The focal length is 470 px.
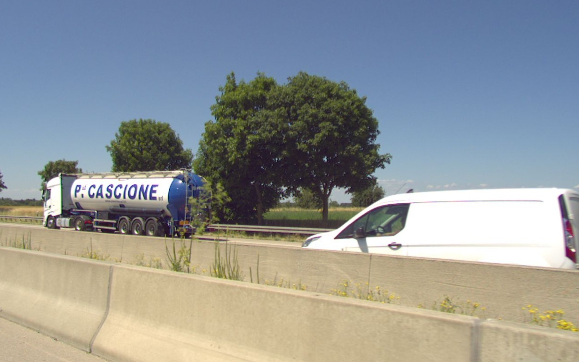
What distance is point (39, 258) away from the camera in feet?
33.2

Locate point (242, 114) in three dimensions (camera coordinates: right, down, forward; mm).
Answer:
(-3188, -4321, 31382)

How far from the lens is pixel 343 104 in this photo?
28901 millimetres

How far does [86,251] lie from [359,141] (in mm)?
22314

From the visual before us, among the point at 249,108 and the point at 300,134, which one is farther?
the point at 249,108

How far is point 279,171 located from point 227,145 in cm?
404

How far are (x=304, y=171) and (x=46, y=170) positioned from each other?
114 feet

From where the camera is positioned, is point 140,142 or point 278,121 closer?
point 278,121

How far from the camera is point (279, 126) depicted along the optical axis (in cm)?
2897

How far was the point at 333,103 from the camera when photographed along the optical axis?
2965 cm

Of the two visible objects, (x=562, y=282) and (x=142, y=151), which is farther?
(x=142, y=151)

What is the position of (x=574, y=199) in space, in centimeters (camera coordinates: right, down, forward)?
(373, 24, 643)

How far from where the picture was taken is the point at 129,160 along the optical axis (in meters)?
39.3

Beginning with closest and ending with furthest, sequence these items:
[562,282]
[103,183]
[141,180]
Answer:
[562,282] < [141,180] < [103,183]

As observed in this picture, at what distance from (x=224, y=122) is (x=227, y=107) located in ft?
3.93

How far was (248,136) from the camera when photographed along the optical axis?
103ft

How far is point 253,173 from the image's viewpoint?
33.2m

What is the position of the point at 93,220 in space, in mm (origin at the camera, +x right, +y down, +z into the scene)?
(-12069, 2323, 27647)

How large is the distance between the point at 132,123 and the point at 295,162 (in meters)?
15.9

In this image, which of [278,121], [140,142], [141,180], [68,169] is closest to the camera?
[141,180]

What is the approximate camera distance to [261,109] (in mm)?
33503

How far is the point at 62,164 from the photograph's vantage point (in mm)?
51430

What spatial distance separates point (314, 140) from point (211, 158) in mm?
11552
